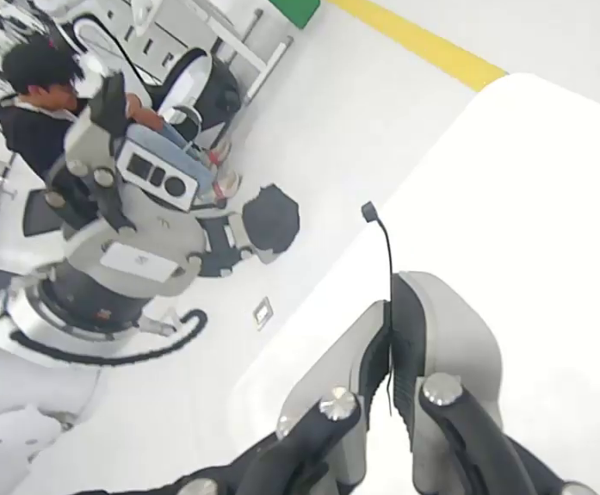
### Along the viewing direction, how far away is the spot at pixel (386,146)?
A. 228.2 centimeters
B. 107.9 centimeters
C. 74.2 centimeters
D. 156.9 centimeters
D.

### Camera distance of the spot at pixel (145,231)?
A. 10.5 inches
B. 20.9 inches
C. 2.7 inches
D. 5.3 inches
A.

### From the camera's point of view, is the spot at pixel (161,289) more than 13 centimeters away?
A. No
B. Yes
B.

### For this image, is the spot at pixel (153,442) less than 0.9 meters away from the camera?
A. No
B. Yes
A.

